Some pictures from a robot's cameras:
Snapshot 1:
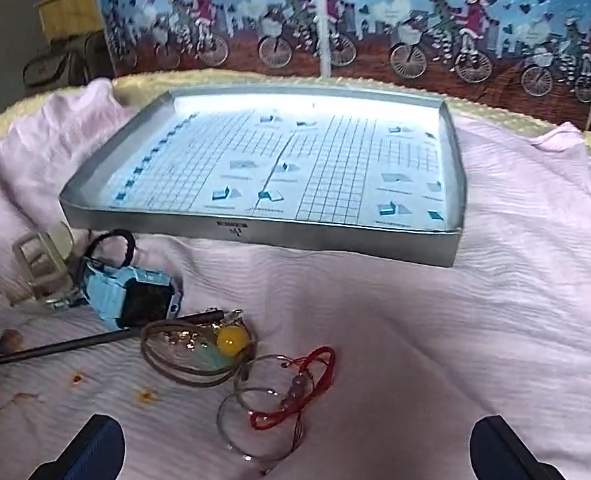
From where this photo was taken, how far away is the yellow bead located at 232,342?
22.5 cm
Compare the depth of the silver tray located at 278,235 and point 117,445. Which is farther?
the silver tray located at 278,235
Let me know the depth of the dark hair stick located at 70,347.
21.4 cm
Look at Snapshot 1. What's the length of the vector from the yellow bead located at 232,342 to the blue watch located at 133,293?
6.8 cm
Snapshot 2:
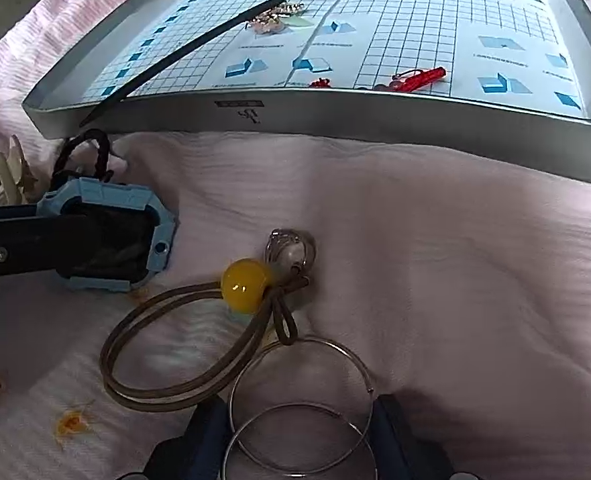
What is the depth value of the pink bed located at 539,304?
11.2 cm
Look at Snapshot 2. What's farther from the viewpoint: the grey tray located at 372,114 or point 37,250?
the grey tray located at 372,114
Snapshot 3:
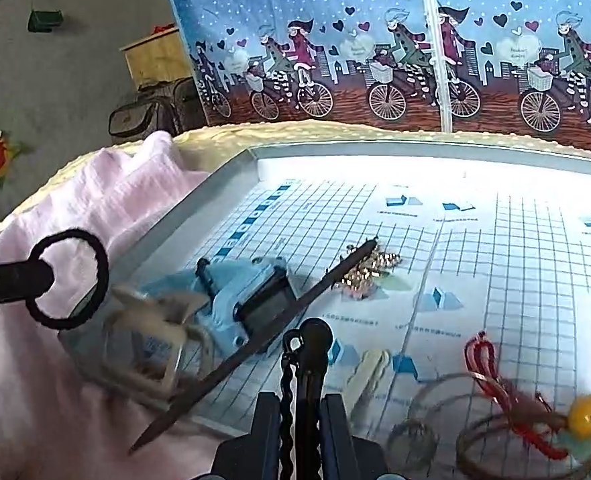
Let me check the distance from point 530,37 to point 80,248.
87.2 cm
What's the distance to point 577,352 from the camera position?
15.7 cm
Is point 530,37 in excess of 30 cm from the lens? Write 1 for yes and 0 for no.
1
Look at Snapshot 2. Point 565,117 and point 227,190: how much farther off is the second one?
4.9 cm
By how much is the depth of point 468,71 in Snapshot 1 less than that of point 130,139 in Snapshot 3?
35.5 cm
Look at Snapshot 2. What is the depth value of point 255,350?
12.0 cm
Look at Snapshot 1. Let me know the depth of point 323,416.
19.5 cm
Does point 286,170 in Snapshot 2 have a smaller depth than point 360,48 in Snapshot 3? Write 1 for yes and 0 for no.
1
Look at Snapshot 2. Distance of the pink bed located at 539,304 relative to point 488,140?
6.8 cm
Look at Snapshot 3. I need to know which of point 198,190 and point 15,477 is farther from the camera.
point 198,190
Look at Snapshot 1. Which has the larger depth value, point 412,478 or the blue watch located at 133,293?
the blue watch located at 133,293
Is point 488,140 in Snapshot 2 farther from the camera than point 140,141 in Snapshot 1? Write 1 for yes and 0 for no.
0
